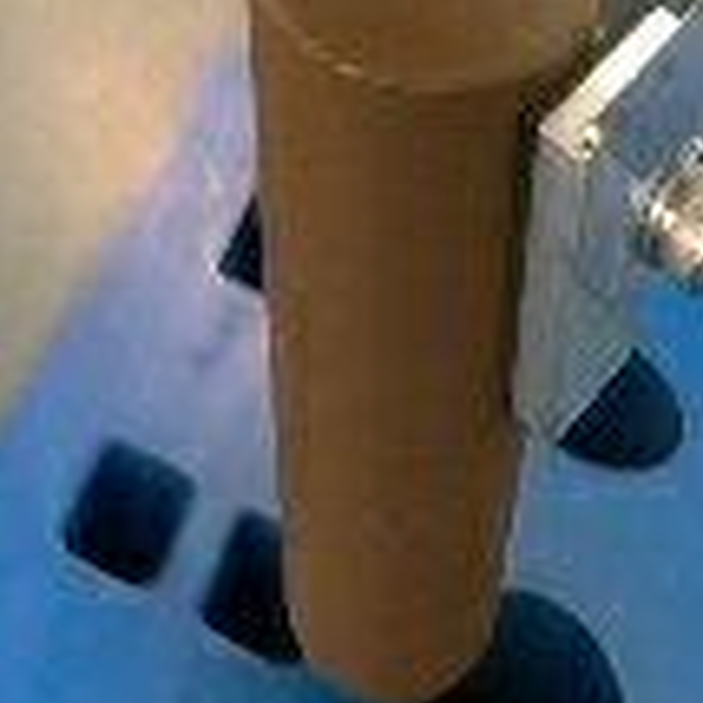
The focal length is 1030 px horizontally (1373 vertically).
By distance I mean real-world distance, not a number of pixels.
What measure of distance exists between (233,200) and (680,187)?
0.551 ft

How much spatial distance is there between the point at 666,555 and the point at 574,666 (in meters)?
0.03

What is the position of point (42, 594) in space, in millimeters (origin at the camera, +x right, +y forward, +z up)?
(-62, 208, -37)

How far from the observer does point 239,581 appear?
0.750 ft

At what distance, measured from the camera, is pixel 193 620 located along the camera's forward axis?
20.8 cm

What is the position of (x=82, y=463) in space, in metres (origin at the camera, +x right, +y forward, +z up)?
(-0.058, 0.223, -0.018)

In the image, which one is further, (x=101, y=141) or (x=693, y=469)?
(x=101, y=141)

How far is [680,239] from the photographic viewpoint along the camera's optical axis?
106 mm

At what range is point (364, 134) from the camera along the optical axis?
107 millimetres

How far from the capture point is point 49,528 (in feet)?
0.71

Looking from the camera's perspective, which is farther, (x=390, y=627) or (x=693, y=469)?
(x=693, y=469)

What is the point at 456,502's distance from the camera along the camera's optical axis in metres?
0.14

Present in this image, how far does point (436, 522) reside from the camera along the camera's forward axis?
0.470 ft

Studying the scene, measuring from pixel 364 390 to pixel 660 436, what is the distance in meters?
0.14

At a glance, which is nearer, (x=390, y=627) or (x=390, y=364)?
(x=390, y=364)

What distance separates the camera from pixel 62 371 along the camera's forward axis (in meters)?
0.23

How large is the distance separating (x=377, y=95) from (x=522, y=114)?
1.5 centimetres

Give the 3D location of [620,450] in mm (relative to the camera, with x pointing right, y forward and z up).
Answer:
(71, 267, -20)

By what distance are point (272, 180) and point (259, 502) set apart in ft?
0.35

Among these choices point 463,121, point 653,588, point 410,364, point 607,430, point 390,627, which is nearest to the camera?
point 463,121

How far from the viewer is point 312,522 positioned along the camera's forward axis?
0.15 metres

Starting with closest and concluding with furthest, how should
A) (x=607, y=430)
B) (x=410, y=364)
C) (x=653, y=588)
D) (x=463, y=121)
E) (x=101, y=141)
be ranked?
(x=463, y=121)
(x=410, y=364)
(x=653, y=588)
(x=607, y=430)
(x=101, y=141)

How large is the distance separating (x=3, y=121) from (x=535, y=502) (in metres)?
0.20
